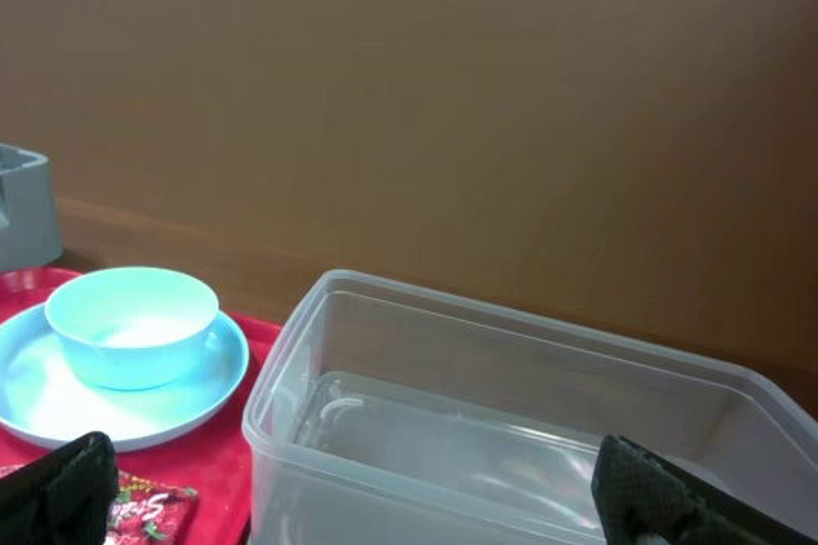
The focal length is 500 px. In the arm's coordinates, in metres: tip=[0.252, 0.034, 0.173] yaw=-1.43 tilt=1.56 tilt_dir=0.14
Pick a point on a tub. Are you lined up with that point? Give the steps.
Tub: at (514, 431)
Going straight down, the gripper lands: below the image
Error right in the image ≈ 0.152 m
Error up in the image ≈ 0.220 m
Image right, in the arm's axes = (cos(yaw), sin(yaw)) = (cos(-1.43), sin(-1.43)) = (0.140, -0.990)
Image up, in the arm's axes = (-sin(yaw), cos(yaw)) = (0.990, 0.140)
Move = error right × image right + error up × image up = 0.152 × (0.140, -0.990) + 0.220 × (0.990, 0.140) = (0.239, -0.120) m
Target = tip + move = (0.252, 0.034) + (0.239, -0.120) = (0.491, -0.086) m
Length of the move = √(0.239² + (-0.120)²) = 0.267 m
Lined up (within 0.02 m)? 0.267 ≥ 0.02, so no
